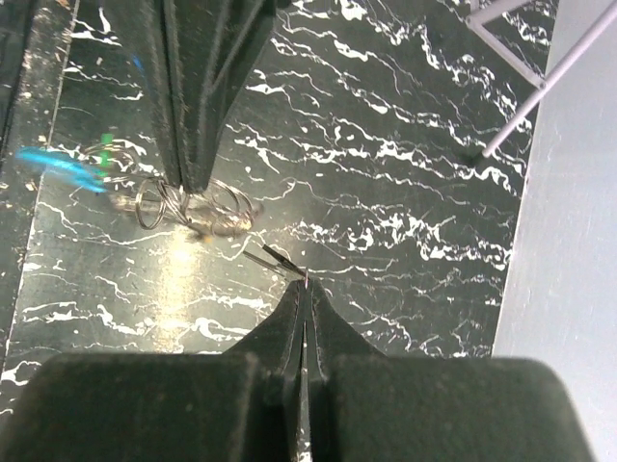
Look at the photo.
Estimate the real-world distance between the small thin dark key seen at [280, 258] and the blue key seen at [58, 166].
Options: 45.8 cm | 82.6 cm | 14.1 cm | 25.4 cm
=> 25.4 cm
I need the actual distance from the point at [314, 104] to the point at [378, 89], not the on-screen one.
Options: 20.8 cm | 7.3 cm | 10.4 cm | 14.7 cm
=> 10.4 cm
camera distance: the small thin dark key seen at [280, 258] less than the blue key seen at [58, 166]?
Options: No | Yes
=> No
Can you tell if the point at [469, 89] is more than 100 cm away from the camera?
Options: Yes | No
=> No
